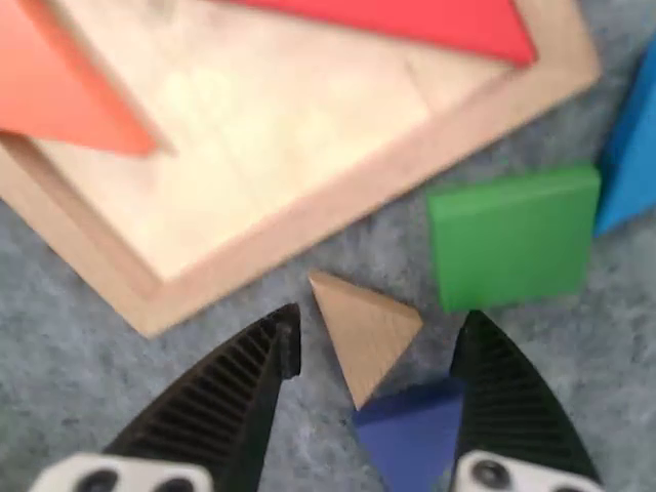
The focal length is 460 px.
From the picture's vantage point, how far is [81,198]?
0.11 meters

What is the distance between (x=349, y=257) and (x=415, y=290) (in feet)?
0.07

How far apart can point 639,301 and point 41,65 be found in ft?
0.54

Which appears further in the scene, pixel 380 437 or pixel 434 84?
pixel 380 437

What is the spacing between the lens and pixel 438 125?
103mm

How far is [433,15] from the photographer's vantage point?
0.294ft

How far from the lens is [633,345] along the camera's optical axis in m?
0.14

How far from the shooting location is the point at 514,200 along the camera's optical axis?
110mm

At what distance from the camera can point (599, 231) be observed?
0.373ft

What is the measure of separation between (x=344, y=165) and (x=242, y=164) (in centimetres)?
2.4

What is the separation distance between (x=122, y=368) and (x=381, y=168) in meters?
0.10

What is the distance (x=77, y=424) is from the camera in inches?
5.89

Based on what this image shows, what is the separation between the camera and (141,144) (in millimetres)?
105

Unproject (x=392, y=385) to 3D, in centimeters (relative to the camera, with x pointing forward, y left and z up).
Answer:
(14.6, -2.2, -4.5)

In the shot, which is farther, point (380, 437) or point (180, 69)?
point (380, 437)

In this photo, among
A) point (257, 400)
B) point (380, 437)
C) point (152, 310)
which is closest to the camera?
point (257, 400)

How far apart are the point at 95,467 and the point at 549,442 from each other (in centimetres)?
7.6

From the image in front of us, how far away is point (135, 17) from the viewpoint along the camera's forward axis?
0.318 feet

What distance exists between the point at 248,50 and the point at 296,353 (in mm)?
71

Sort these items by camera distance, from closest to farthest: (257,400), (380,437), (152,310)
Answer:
(257,400), (152,310), (380,437)

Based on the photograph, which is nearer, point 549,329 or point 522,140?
point 522,140

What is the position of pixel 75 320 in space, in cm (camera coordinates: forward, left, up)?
(13.3, 7.0, -2.3)

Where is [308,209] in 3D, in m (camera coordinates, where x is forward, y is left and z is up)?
(0.111, 0.004, 0.007)
